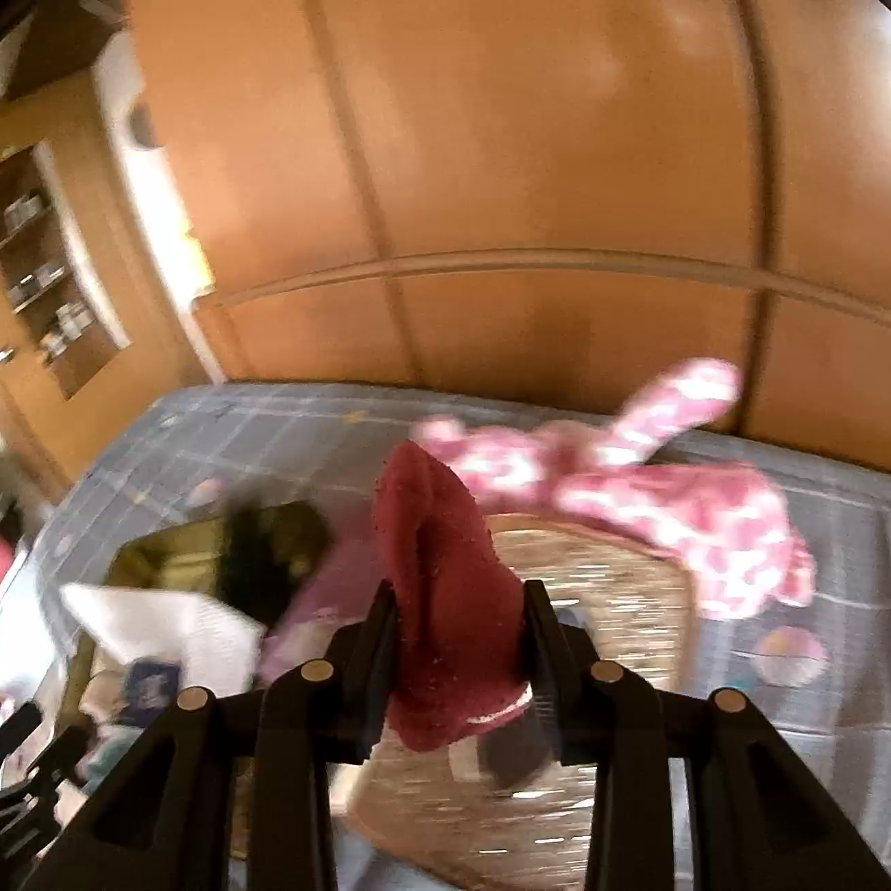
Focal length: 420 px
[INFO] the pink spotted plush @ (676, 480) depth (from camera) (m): 0.201
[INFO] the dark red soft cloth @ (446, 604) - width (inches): 1.3
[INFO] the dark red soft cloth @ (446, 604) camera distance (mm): 102
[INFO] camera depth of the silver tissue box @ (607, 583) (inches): 6.6
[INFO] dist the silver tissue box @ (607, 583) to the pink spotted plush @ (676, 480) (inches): 2.9
